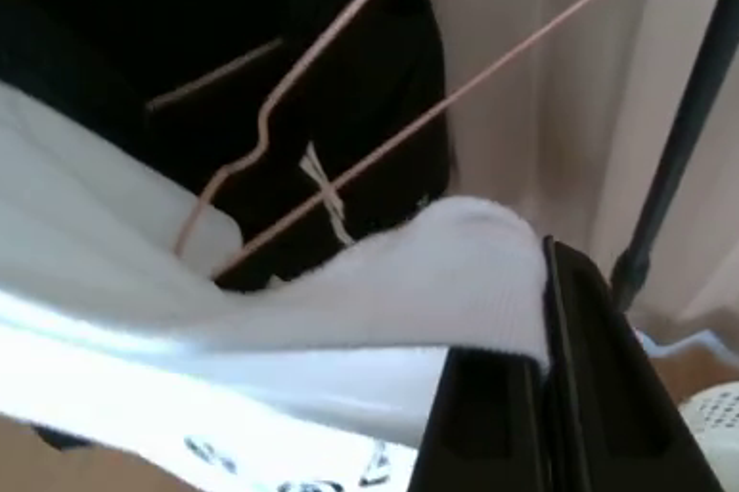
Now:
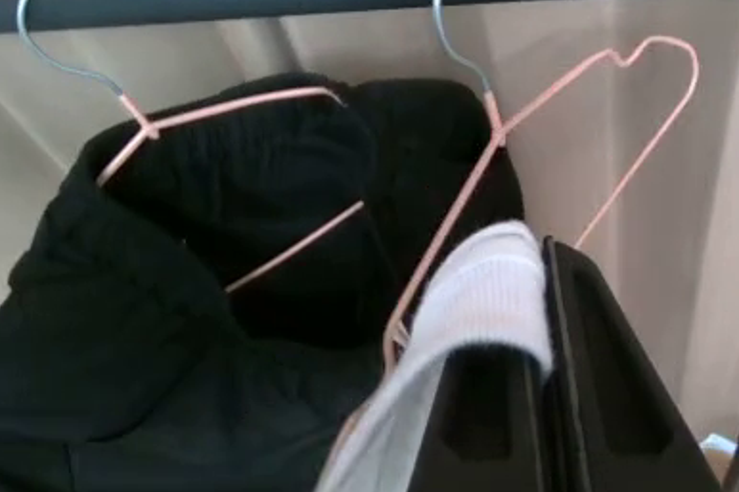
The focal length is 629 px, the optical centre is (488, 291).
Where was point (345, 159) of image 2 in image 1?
out of view
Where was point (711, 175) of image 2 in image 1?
[623, 57]
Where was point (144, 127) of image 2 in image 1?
out of view
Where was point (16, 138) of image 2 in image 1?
out of view
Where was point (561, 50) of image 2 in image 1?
out of view
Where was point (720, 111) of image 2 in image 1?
out of view
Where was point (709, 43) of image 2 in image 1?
out of view
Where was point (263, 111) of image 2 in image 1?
out of view
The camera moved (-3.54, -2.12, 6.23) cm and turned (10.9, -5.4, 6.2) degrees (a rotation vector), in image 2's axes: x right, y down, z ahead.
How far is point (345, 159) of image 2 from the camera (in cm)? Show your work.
Match in image 1: out of view, so can't triangulate
Estimated depth ≈ 48.7 cm
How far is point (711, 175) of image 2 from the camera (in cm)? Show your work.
Match in image 1: (623, 57)
Lens distortion: small
Corrected for the turn = (623, 57) rotated by (-10.9, 5.4, -6.2) degrees = (658, 166)
Shift in x = 658 - 711 = -53 px
Pixels from centre = 658 - 488 = 170 px
Depth = (focal length * move right - pixels from centre * move ahead) / shift = (629 * (-3.54) - 170 * 6.23) / (-53) = (-2226.66 - 1059.1) / (-53) = -3285.76 / (-53) = 62.0 cm
